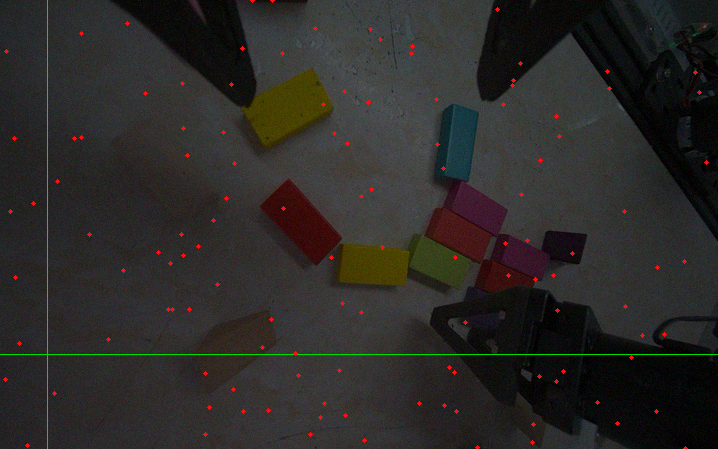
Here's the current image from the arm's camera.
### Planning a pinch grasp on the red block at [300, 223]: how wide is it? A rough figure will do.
Somewhere near 30 mm.

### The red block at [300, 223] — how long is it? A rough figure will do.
61 mm or so.

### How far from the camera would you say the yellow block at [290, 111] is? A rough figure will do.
Its depth is about 189 mm.

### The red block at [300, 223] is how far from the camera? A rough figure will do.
It's 198 mm away.

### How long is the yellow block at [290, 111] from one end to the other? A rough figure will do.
Approximately 61 mm.

